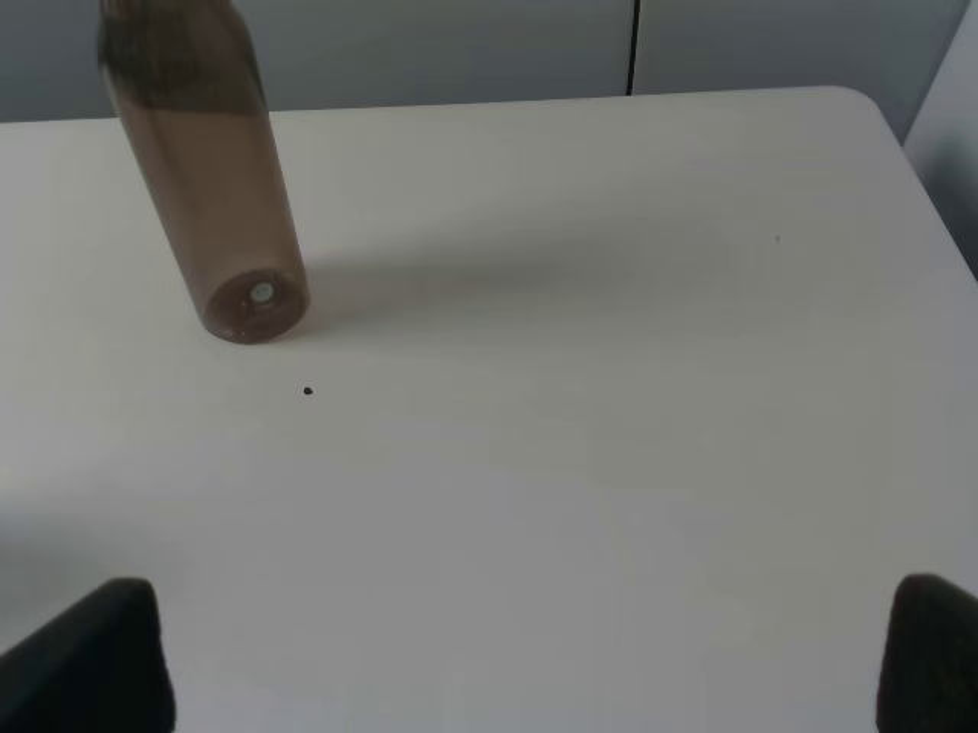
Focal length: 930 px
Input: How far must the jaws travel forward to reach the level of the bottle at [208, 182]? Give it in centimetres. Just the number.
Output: 33.9
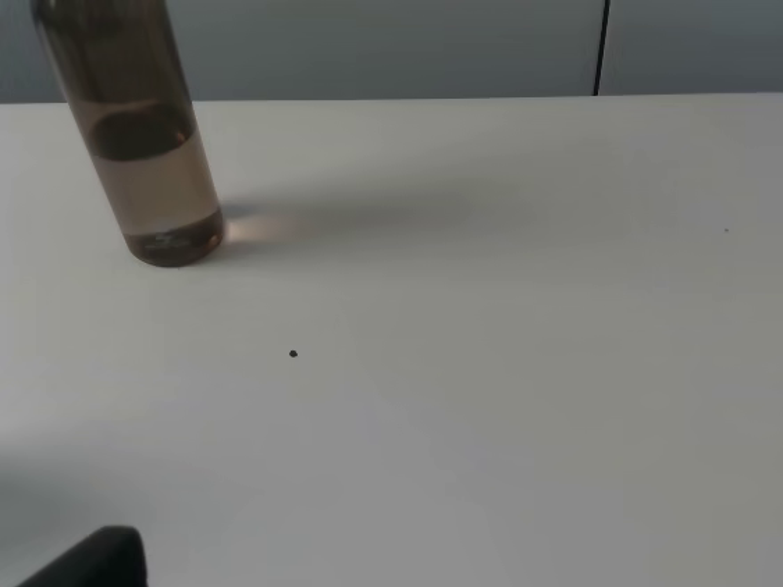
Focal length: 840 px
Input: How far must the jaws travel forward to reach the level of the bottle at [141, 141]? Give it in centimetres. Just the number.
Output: 38.6
